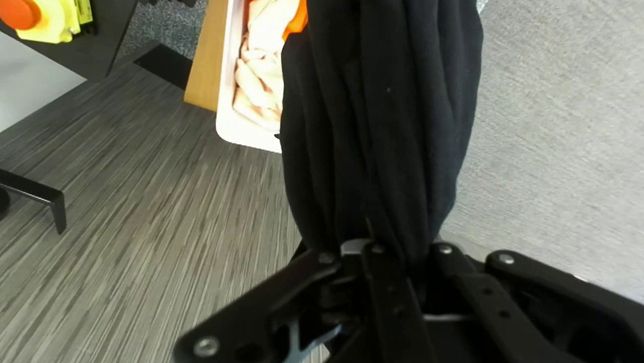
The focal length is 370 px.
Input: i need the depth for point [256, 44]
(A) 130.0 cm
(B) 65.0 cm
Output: (B) 65.0 cm
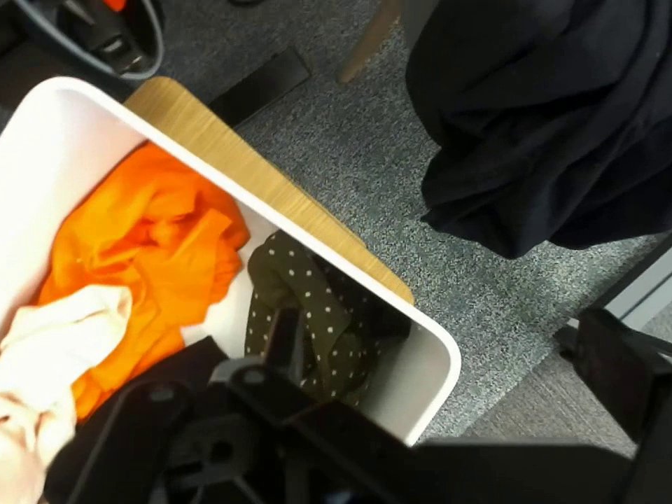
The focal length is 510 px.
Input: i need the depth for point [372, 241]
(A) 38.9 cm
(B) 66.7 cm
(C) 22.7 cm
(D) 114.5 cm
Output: (D) 114.5 cm
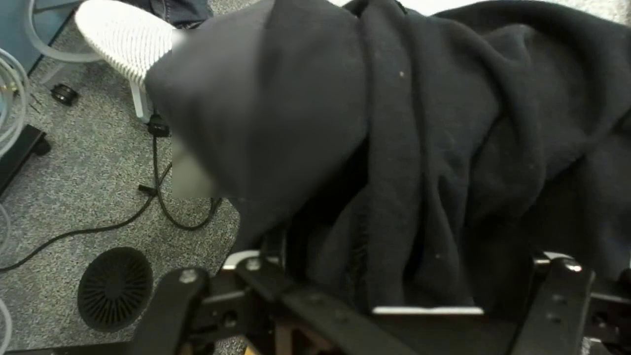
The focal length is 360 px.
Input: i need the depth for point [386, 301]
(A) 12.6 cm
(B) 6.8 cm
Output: (A) 12.6 cm
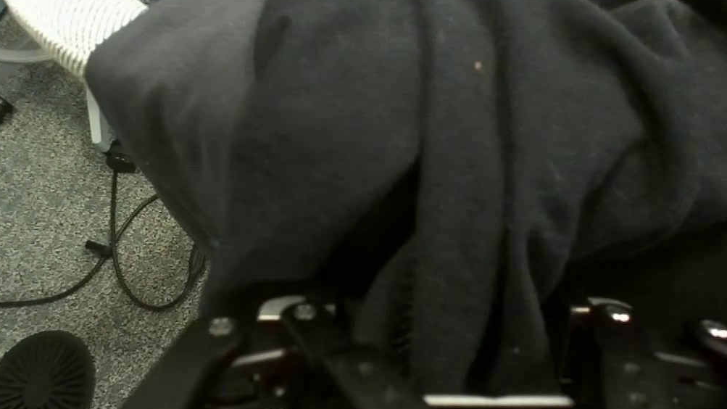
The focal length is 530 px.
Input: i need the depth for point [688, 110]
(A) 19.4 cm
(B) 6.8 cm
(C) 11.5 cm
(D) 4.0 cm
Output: (C) 11.5 cm
